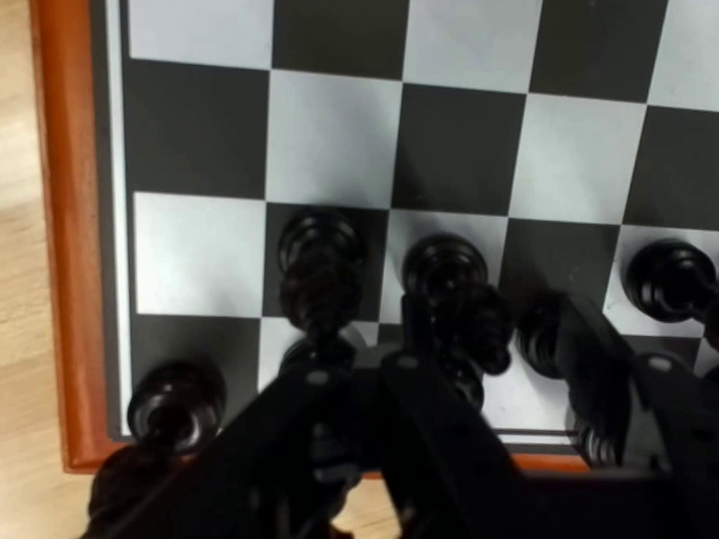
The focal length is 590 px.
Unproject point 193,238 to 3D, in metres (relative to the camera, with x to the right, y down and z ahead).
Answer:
(-0.052, -0.010, 0.190)

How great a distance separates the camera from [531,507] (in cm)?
7.5

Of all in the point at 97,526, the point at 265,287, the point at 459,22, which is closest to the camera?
the point at 97,526

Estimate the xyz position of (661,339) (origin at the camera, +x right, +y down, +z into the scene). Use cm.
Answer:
(10.8, 2.5, 20.6)

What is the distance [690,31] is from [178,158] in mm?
161

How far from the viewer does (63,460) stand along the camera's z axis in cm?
22.1

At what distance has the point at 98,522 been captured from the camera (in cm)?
14.7

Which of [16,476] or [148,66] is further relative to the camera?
[16,476]

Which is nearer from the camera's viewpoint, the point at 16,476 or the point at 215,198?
the point at 215,198

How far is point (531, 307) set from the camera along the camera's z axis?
0.657 feet

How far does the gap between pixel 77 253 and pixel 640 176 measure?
0.611 feet

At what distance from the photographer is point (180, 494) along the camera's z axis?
88mm

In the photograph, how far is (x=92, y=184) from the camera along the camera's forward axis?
0.628 feet

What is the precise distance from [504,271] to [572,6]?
0.275ft

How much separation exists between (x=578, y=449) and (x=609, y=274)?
0.219ft

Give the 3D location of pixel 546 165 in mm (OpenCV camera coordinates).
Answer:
(60, -33, 186)

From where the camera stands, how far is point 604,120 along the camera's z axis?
0.599 feet

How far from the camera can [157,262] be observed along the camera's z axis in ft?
0.632

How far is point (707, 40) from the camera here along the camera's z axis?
6.94 inches

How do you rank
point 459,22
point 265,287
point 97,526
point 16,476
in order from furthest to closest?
1. point 16,476
2. point 265,287
3. point 459,22
4. point 97,526

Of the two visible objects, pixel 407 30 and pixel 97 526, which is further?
pixel 407 30

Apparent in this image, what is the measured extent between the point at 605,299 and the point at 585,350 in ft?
0.198

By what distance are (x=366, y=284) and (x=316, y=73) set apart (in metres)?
0.068
